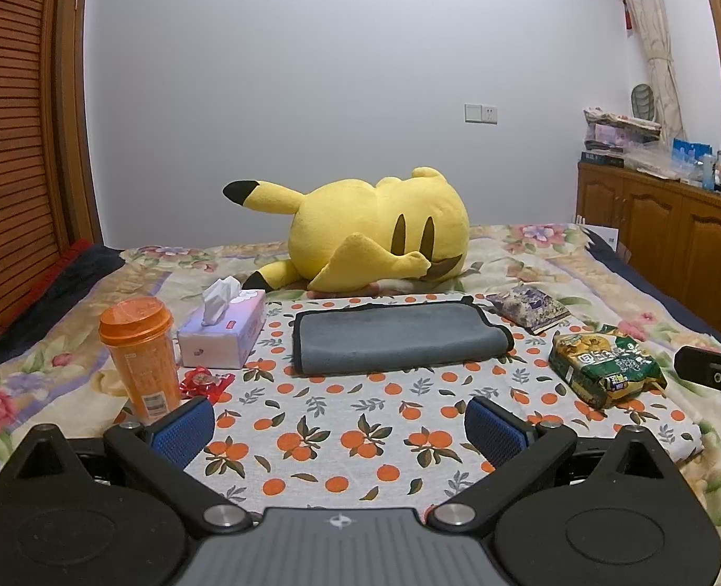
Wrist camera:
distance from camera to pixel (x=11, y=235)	57.1 cm
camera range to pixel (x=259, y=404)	42.3 cm
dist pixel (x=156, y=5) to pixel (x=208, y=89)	59.3 cm
